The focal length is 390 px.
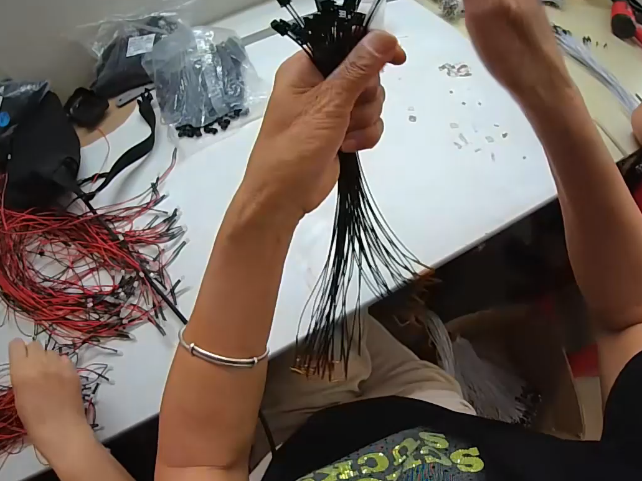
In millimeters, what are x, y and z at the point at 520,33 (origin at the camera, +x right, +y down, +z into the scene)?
(94, -106, 150)

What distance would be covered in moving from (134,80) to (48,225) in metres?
0.282

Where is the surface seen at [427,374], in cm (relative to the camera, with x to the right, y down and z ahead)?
(16.3, 20.5, 55.0)

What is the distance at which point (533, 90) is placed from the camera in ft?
0.548

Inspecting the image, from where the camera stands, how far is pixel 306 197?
0.225 meters

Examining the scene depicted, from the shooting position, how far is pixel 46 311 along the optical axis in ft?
1.306

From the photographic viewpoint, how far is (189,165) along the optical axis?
480 mm

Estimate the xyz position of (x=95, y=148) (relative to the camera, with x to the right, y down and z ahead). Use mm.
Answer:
(-353, -153, 516)

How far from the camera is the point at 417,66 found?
52.0cm

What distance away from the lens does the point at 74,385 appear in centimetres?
29.3

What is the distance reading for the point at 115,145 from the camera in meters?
0.510

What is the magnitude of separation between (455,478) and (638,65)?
3.415 ft

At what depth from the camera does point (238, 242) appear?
0.217 meters

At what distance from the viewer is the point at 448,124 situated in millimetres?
473

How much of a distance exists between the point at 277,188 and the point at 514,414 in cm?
103.0
